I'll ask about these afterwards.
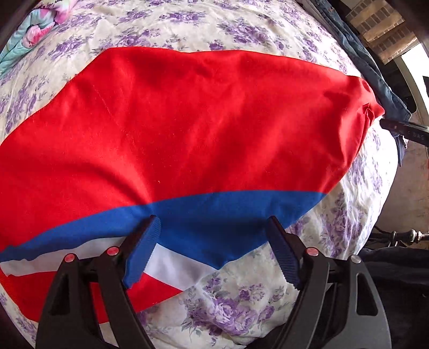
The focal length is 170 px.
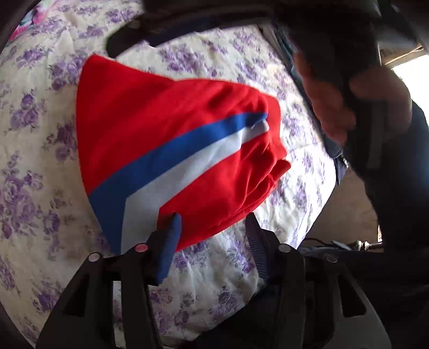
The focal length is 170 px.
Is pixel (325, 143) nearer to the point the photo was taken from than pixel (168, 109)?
No
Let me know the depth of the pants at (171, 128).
Approx. 0.130 m
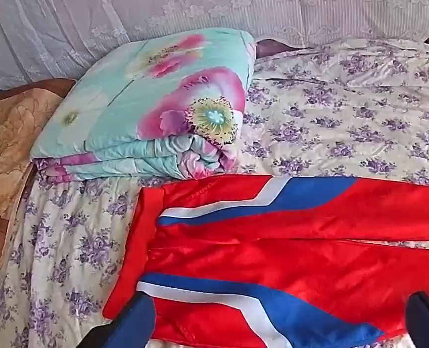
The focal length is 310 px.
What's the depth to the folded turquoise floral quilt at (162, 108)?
Approx. 0.517 m
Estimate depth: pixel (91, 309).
Approx. 0.389 m
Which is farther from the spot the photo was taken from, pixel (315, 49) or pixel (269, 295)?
Pixel (315, 49)
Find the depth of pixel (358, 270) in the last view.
Approx. 0.364 m
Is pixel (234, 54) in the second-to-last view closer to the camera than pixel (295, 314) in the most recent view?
Yes
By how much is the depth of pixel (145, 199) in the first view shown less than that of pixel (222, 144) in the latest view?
0.384 m
